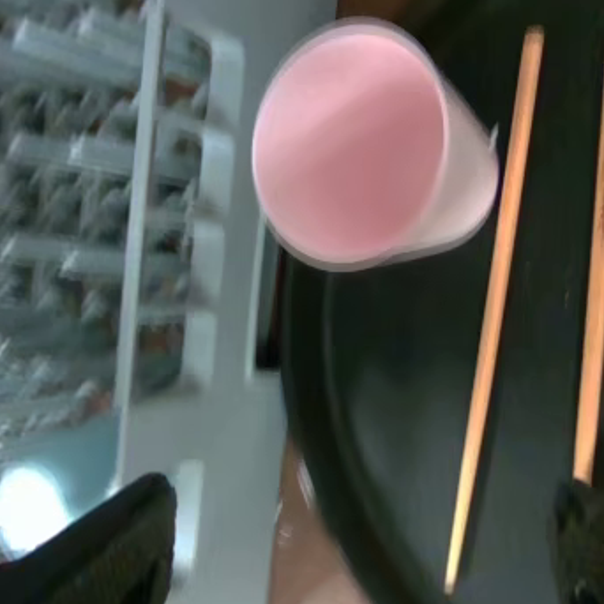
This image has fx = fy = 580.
Q: Based on the wrist camera image, which vertical direction must the end effector shift to point directly at the pink cup? Tell me briefly.
Needs to go up.

How far does the arm still need to advance before the fingertips are even with the pink cup? (Unit: inches) Tell me briefly.
Approx. 5.5 in.

